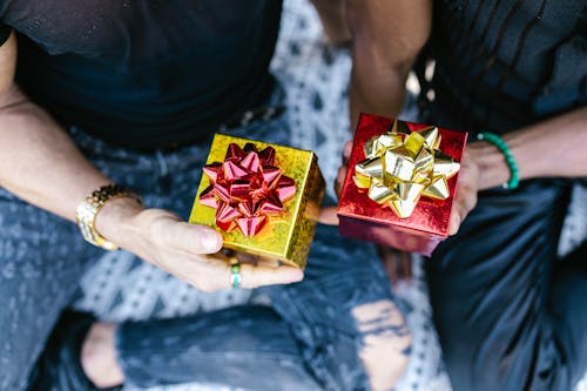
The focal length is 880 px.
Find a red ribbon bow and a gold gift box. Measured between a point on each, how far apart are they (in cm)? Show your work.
Red ribbon bow: pixel (247, 189), depth ≈ 81.8 cm
Gold gift box: pixel (290, 220), depth ≈ 84.8 cm
Difference across the image ≈ 5.0 cm
Depth difference = 84.8 - 81.8 = 3.0 cm
Straight-line distance = √(difference across the image² + depth difference²) = √(5.0² + 3.0²) = 5.8 cm
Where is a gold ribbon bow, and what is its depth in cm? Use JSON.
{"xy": [405, 168], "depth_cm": 80.0}
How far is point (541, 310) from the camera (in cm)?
105.7
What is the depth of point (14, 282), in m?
0.988
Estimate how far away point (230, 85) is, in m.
1.029
